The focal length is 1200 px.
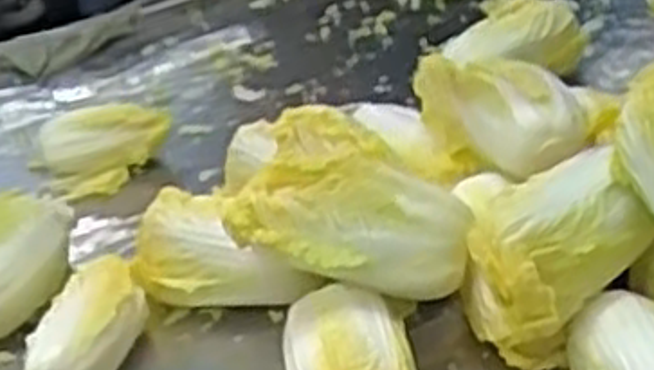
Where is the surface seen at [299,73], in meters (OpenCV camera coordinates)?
(-0.025, -0.105, 1.136)

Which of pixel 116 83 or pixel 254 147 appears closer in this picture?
pixel 254 147

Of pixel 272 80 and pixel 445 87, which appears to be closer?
pixel 445 87

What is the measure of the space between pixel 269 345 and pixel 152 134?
277 millimetres

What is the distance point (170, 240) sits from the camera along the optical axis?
0.82 meters

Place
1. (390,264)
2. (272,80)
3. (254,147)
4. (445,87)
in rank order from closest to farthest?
(390,264), (445,87), (254,147), (272,80)

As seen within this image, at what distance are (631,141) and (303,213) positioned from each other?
19.9 cm

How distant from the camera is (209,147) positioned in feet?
3.35

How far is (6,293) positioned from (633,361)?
425 mm

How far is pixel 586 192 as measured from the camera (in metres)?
0.68

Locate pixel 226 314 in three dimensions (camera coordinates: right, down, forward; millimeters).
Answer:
(-69, 88, 823)

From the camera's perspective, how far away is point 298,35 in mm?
1216

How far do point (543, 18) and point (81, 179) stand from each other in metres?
0.41

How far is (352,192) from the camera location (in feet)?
2.38

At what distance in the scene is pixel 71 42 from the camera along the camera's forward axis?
47.14 inches

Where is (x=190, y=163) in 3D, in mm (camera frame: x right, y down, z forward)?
(-115, -18, 1025)

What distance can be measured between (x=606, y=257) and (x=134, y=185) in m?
0.47

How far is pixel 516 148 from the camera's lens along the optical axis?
0.78m

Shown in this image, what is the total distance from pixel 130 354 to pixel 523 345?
270mm

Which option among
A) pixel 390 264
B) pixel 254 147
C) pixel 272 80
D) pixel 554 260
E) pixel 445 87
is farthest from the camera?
pixel 272 80

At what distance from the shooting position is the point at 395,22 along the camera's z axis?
3.816 ft

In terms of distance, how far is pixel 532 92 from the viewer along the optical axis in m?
0.79

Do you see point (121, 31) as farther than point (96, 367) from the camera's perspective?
Yes
